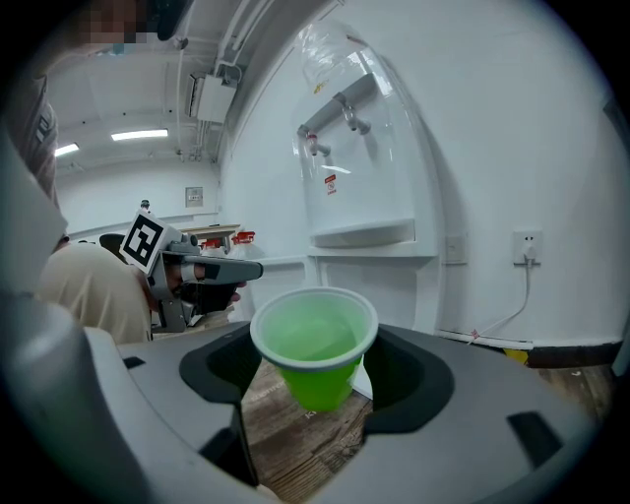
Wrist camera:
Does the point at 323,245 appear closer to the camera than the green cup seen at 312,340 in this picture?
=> no
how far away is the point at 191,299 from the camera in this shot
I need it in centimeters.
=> The depth is 18.7 cm.
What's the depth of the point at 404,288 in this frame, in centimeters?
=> 38.9 cm.
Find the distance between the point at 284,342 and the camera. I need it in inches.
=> That's 3.4 in.
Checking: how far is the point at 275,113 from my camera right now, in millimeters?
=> Estimated at 984 mm.
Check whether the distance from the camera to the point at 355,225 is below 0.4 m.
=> yes
